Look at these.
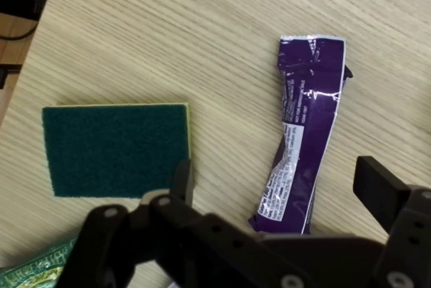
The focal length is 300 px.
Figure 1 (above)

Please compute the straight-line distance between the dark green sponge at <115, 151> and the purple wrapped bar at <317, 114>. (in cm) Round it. 14 cm
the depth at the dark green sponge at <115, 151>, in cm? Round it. 22 cm
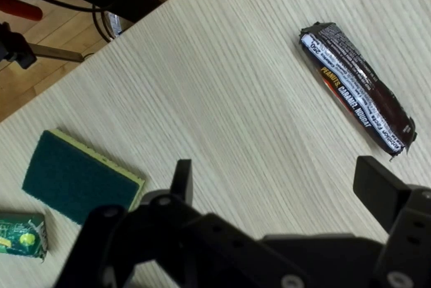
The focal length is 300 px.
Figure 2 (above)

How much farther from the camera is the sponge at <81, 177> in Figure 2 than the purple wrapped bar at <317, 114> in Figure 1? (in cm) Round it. 11 cm
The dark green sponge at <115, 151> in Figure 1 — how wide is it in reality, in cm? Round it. 7 cm
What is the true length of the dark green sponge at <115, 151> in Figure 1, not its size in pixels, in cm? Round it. 11 cm
